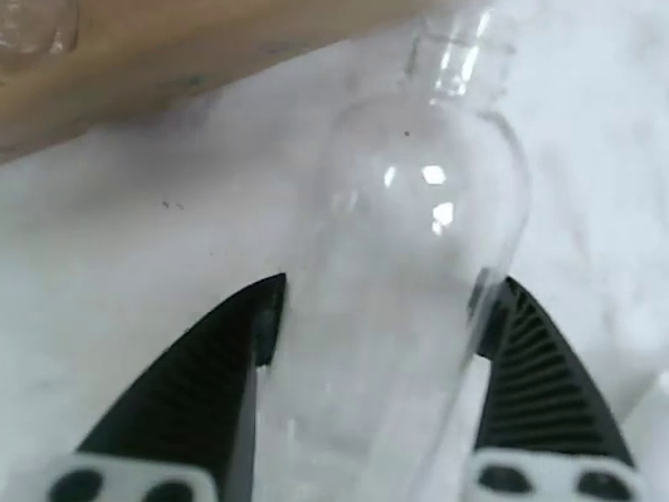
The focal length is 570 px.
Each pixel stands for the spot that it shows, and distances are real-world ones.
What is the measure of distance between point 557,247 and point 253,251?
2.93 inches

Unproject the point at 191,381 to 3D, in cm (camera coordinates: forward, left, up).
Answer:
(10.1, 2.5, -2.3)

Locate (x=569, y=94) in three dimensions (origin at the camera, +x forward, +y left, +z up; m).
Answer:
(0.118, -0.050, 0.033)

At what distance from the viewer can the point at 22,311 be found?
0.17 meters

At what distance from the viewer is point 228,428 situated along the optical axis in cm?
9.1

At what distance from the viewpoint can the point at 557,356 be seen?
0.11 metres

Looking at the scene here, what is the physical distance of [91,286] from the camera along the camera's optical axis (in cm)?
16.0

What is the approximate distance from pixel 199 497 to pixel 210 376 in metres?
0.03

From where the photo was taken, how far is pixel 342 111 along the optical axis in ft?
0.45

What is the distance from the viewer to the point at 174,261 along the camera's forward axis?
0.15m

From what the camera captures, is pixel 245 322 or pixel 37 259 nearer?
pixel 245 322

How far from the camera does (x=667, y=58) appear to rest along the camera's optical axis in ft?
0.36

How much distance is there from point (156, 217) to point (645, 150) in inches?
4.61

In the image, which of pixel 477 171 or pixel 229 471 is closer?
pixel 229 471

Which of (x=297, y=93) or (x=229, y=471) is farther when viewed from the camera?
(x=297, y=93)

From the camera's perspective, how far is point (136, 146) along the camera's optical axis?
14.7 cm

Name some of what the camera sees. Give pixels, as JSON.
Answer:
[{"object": "clear bottle", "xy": [420, 220]}, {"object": "cardboard box", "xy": [224, 23]}]

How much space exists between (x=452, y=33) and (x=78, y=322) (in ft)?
0.41
